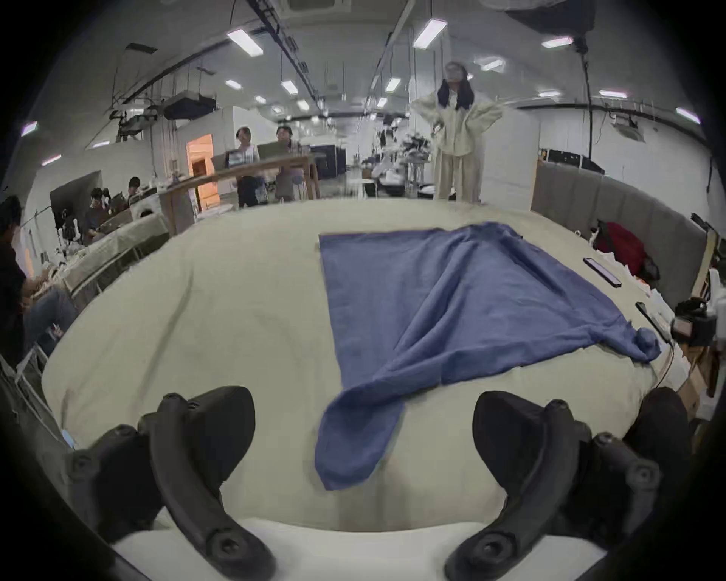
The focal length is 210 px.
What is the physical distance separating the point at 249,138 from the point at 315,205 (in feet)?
7.294

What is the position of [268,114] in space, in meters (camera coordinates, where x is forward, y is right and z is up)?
(5.520, -3.407, 6.339)

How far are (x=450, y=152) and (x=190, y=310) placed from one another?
5.827 ft

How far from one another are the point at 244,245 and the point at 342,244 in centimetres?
28.4

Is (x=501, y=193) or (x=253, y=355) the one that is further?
(x=501, y=193)

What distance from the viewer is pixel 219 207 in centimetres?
136.5

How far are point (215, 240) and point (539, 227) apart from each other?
1278mm

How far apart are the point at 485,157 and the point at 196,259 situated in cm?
341.9

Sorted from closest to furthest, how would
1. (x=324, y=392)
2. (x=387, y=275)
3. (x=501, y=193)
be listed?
(x=324, y=392), (x=387, y=275), (x=501, y=193)

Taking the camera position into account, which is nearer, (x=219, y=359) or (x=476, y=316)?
(x=219, y=359)

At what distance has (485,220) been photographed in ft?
2.386

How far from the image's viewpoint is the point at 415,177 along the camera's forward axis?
348.9 cm

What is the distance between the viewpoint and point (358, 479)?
0.114 metres

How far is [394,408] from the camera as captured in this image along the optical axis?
0.538ft

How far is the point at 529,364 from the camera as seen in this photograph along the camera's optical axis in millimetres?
190

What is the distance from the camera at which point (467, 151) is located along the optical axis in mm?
1262

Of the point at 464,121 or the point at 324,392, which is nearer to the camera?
the point at 324,392

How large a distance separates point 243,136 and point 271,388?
294.1cm

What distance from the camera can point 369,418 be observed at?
0.156 meters

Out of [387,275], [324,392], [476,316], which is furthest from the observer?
[387,275]

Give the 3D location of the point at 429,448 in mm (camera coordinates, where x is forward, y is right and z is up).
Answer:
(135, 52, -125)

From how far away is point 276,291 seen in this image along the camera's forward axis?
1.090 feet

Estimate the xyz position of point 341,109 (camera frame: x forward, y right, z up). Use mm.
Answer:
(5582, -756, 6189)
